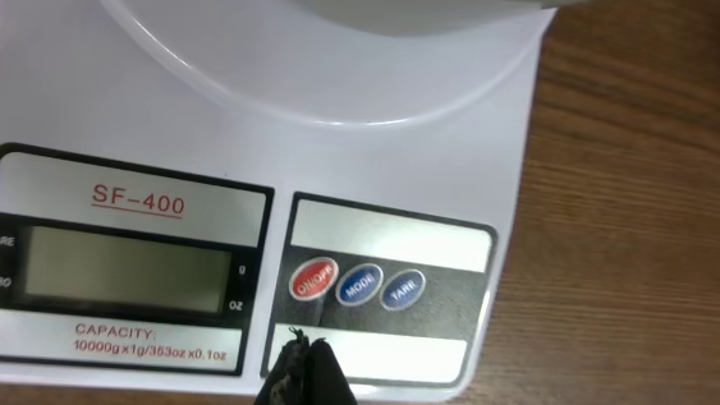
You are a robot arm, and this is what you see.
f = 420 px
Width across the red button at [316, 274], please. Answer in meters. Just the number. 0.016
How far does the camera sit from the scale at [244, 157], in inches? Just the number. 4.5
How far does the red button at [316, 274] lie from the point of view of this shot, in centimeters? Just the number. 12.3
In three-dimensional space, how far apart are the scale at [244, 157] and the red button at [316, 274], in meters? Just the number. 0.039
